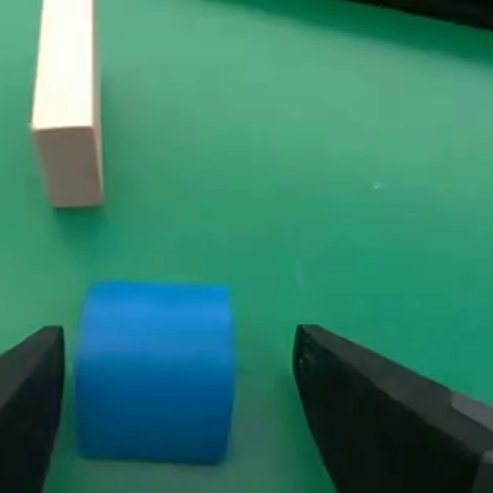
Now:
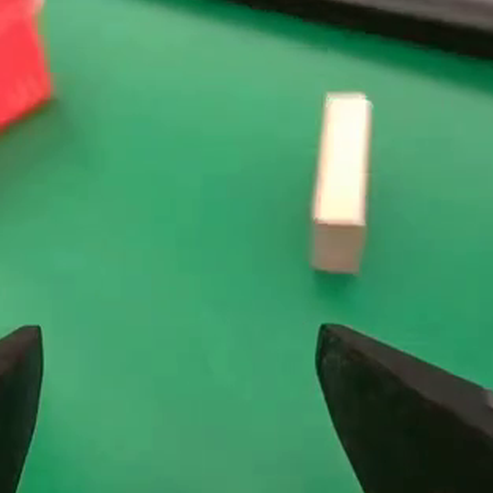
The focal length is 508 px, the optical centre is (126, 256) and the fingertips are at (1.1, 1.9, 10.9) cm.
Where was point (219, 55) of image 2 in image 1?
out of view
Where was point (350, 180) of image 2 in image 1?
[77, 73]
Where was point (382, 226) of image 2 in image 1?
[124, 146]
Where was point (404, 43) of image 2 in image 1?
out of view
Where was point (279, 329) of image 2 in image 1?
[10, 292]
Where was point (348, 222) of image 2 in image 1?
[76, 126]
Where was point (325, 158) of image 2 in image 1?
[41, 50]
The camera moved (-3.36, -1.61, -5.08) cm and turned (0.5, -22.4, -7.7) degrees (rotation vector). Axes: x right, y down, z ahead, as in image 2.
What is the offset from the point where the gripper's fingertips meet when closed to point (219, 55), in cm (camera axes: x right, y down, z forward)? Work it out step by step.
In image 1: out of view, so can't triangulate
Depth by eye ≈ 27.2 cm
Right of the camera = (x − centre x) × depth / focal length = (219 − 126) × 27.2 / 508 = 5.0 cm
Down from the camera = (y − centre y) × depth / focal length = (55 − 256) × 27.2 / 508 = -10.8 cm
Offset = (right, down, depth) − fingertips = (5.0, -10.8, 27.2) − (1.1, 1.9, 10.9) = (3.9, -12.7, 16.3) cm
If I closed now, would that point be between the fingertips? no
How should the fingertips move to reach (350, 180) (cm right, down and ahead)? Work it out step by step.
In image 1: (77, 73)
Lens distortion: small
With the camera's turn undone = (77, 73) rotated by (-0.5, 22.4, 7.7) degrees = (306, 78)
Disparity in y = 78 − 180 = -102 px
Pixels from centre = 78 − 256 = -178 px
Depth = (focal length × move down − pixels from centre × move ahead) / disparity = (508 × (-1.61) − (-178) × (-5.08)) / (-102) = (-817.88 − 904.24) / (-102) = -1722.12 / (-102) = 16.9 cm
Right of the camera = (x − centre x) × depth / focal length = (350 − 126) × 16.9 / 508 = 7.5 cm
Down from the camera = (y − centre y) × depth / focal length = (180 − 256) × 16.9 / 508 = -2.5 cm
Offset = (right, down, depth) − fingertips = (7.5, -2.5, 16.9) − (1.1, 1.9, 10.9) = (6.4, -4.4, 6.0) cm
If I closed now, would that point be between the fingertips? no
